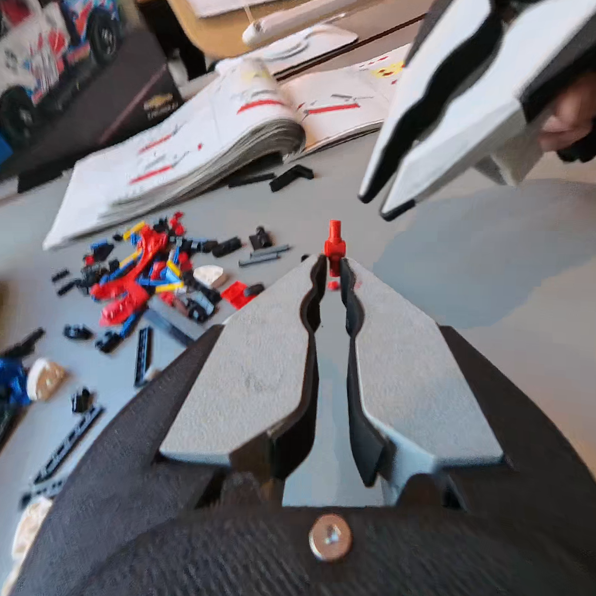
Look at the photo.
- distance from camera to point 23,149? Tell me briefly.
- The camera's distance to point 23,149 comes out to 51.7 centimeters.
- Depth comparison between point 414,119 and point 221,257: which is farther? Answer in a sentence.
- Of point 414,119 and point 221,257, the more distant from the viewpoint is point 221,257.
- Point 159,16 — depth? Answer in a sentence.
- The estimated depth of point 159,16 from the camera is 157.6 centimeters.
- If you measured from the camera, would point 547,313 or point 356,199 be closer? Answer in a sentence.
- Weighing point 547,313 against point 356,199 for camera distance, the nearer is point 547,313.
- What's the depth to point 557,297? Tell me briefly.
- Point 557,297 has a depth from the camera of 18.6 centimeters.
